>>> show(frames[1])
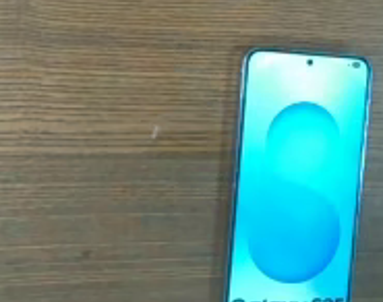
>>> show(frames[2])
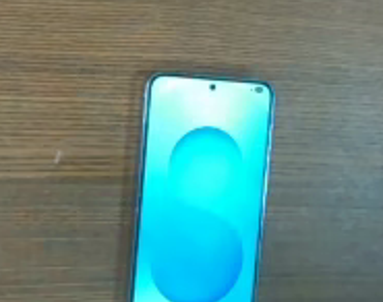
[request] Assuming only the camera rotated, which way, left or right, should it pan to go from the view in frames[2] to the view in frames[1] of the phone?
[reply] Left.
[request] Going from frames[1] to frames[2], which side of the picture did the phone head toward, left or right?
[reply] Left.
